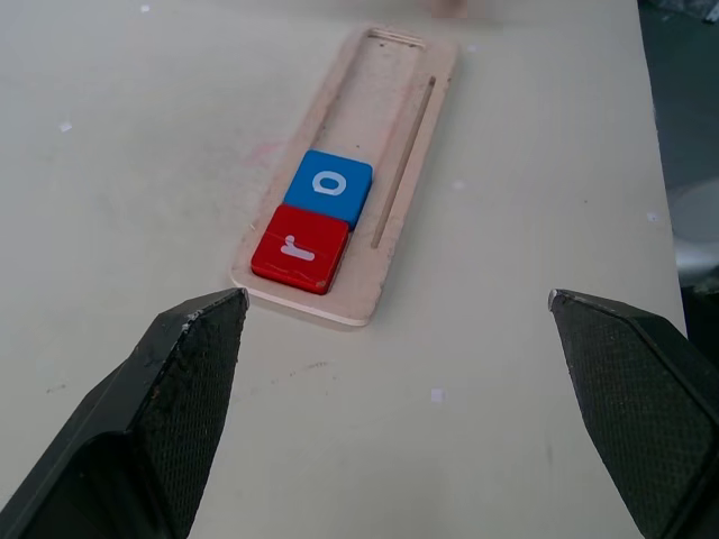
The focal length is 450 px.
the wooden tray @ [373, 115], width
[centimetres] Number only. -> 6.3
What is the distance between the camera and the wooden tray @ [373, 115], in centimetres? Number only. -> 22.2
